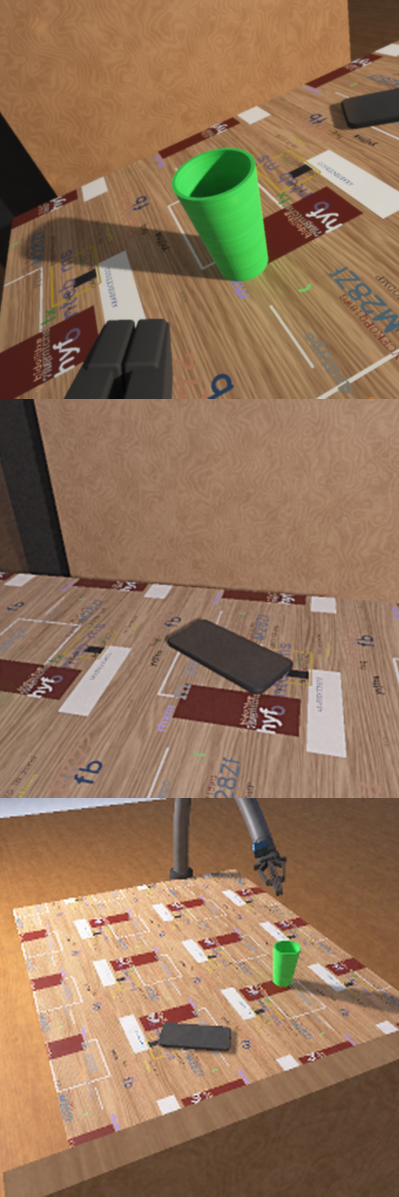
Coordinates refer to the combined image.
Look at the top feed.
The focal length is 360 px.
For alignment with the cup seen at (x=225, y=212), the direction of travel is right.
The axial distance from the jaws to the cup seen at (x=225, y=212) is 15.9 cm.
